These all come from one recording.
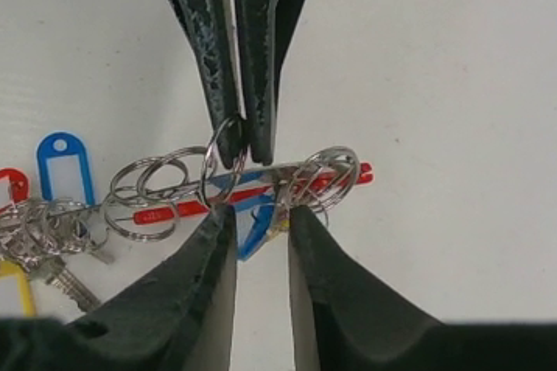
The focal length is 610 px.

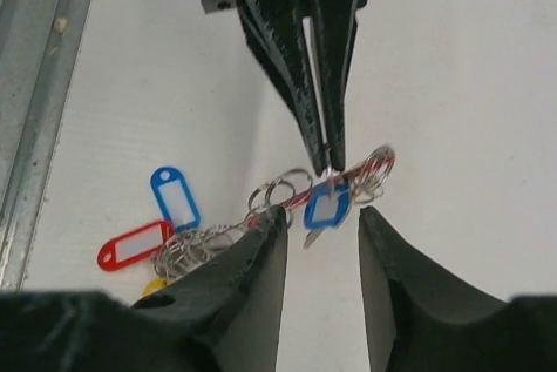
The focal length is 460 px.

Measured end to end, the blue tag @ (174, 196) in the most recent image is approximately 4.5 centimetres.
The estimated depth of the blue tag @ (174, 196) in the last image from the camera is 30.6 centimetres.
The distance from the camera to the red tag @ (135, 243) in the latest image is 28.7 centimetres.
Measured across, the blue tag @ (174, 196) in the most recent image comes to 2.2 centimetres.
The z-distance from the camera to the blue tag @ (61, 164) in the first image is 28.0 centimetres.
